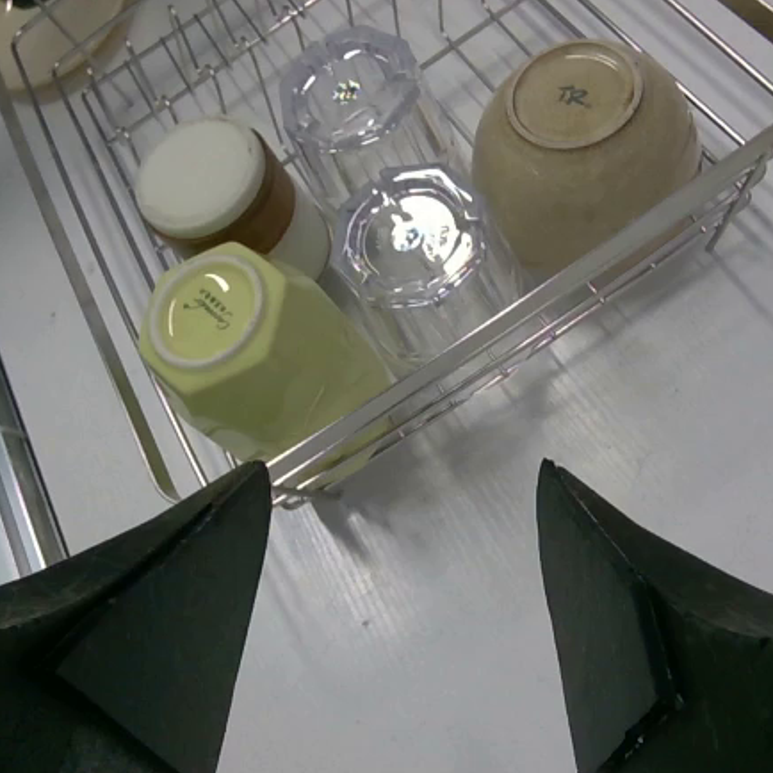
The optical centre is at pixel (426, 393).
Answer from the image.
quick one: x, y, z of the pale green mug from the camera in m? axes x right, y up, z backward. (-0.063, 0.019, -0.253)
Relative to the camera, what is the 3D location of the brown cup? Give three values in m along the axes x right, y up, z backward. (-0.093, 0.093, -0.316)
